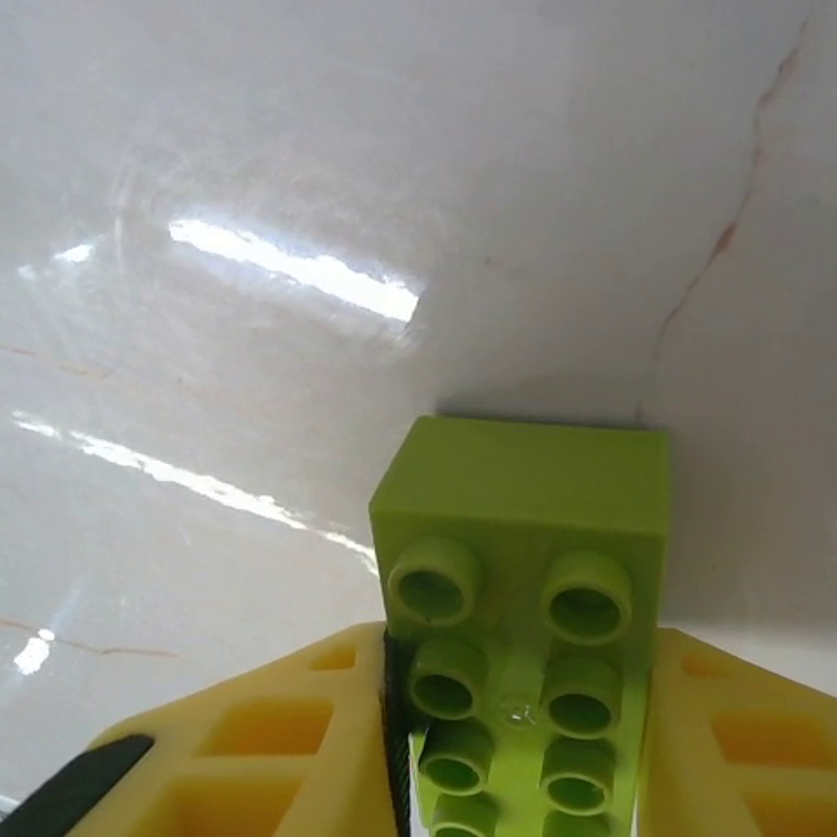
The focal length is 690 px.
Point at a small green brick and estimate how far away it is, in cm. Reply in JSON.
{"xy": [520, 532], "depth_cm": 7.1}
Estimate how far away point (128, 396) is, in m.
0.099
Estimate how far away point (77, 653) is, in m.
0.137
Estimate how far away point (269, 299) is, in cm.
8.6
